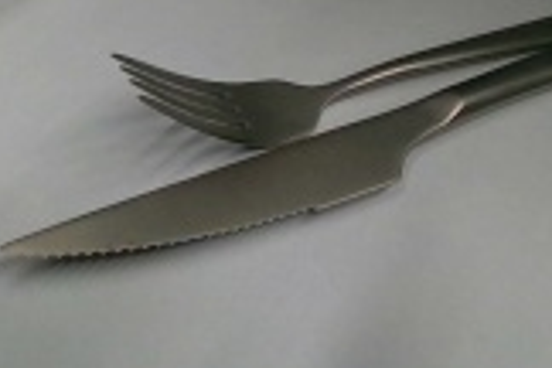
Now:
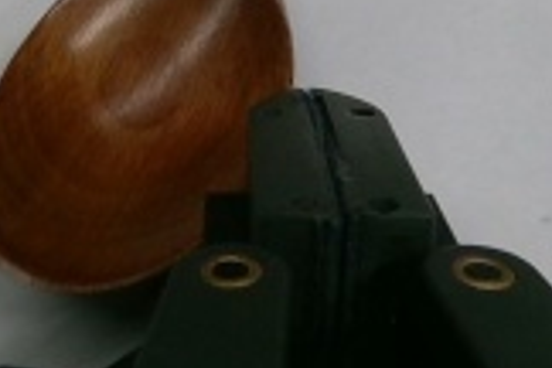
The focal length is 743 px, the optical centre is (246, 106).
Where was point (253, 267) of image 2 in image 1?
out of view
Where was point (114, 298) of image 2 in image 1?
out of view
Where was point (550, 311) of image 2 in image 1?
on the gripper
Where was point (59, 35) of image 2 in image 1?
out of view
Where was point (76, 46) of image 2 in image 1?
out of view
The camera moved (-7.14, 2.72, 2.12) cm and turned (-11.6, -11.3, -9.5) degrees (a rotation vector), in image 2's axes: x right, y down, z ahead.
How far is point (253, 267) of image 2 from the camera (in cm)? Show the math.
Same point in image 1: out of view, so can't triangulate
Estimated depth ≈ 7.0 cm
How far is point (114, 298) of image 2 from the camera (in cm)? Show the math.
Same point in image 1: out of view, so can't triangulate
Estimated depth ≈ 9.1 cm
